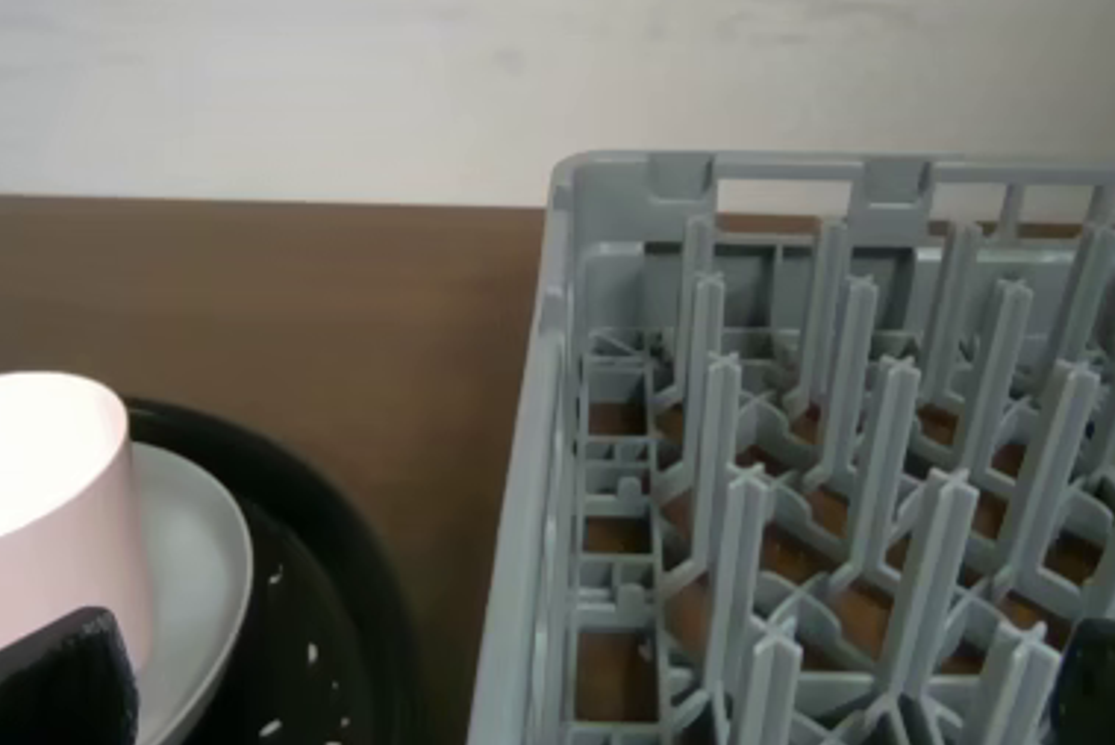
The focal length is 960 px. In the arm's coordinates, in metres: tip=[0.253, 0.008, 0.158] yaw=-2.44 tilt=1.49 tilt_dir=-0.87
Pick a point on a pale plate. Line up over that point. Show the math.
Pale plate: at (192, 581)
Spot straight below the gripper: below the picture
Error right in the picture ≈ -0.133 m
Error up in the picture ≈ 0.171 m
Picture right, in the arm's axes = (cos(yaw), sin(yaw)) = (cos(-2.44), sin(-2.44)) = (-0.764, -0.645)
Picture up, in the arm's axes = (-sin(yaw), cos(yaw)) = (0.645, -0.764)
Move = error right × picture right + error up × picture up = -0.133 × (-0.764, -0.645) + 0.171 × (0.645, -0.764) = (0.212, -0.045) m
Target = tip + move = (0.253, 0.008) + (0.212, -0.045) = (0.465, -0.037) m
Length of the move = √(0.212² + (-0.045)²) = 0.217 m
Lined up before the move (within 0.02 m)? 0.217 ≥ 0.02, so no
